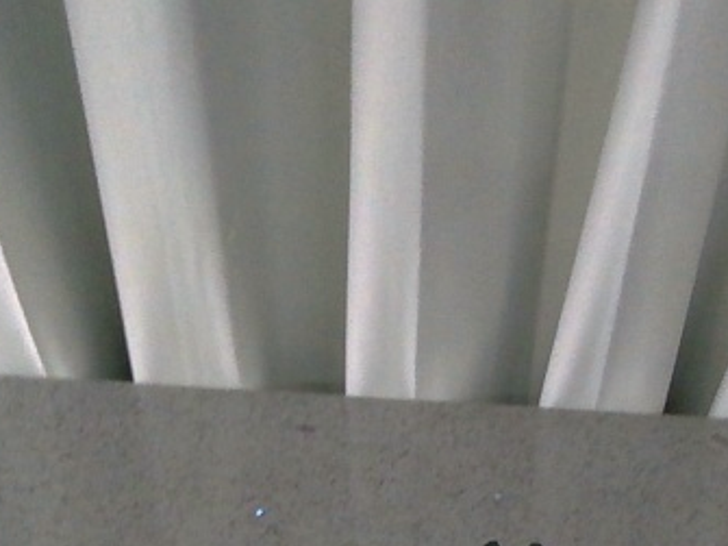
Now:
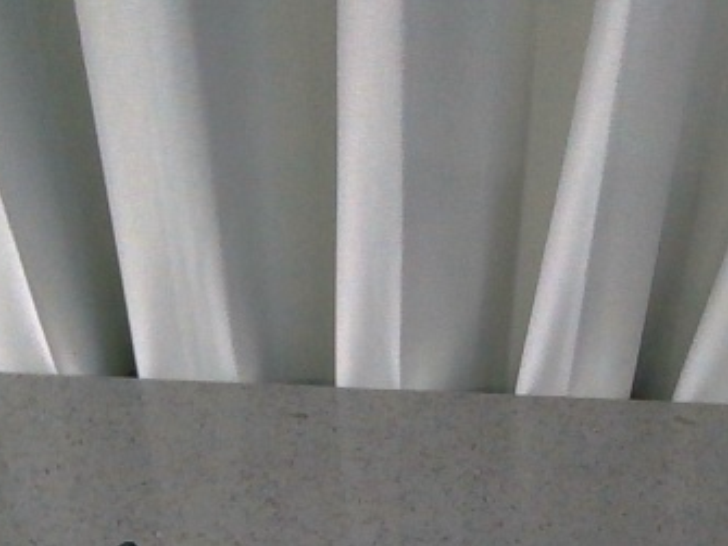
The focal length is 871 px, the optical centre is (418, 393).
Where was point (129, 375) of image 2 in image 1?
[123, 379]
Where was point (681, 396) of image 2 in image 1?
[719, 412]
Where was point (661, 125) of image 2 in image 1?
[712, 120]
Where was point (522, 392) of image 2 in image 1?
[547, 405]
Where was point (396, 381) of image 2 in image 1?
[411, 391]
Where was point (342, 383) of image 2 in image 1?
[352, 392]
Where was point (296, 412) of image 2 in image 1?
[302, 424]
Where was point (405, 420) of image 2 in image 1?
[419, 436]
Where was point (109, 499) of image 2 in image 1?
[97, 523]
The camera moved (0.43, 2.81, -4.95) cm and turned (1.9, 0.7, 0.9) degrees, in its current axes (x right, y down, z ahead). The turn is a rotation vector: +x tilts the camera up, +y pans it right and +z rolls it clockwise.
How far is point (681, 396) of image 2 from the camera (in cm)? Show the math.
Match in image 1: (719, 412)
Lens distortion: small
Corrected for the turn = (719, 412) rotated by (-1.9, -0.7, -0.9) degrees = (708, 436)
Shift in y = 436 - 396 = 40 px
Pixels from centre = 436 - 393 = 43 px
Depth = (focal length · move down - pixels from centre · move ahead) / shift = (871 · 2.81 - 43 · (-4.95)) / 40 = (2447.51 - (-212.85)) / 40 = 2660.36 / 40 = 66.5 cm
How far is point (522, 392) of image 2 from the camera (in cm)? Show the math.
Match in image 1: (547, 405)
Lens distortion: small
Corrected for the turn = (547, 405) rotated by (-1.9, -0.7, -0.9) degrees = (537, 432)
Shift in y = 432 - 392 = 40 px
Pixels from centre = 432 - 393 = 39 px
Depth = (focal length · move down - pixels from centre · move ahead) / shift = (871 · 2.81 - 39 · (-4.95)) / 40 = (2447.51 - (-193.05)) / 40 = 2640.56 / 40 = 66.0 cm
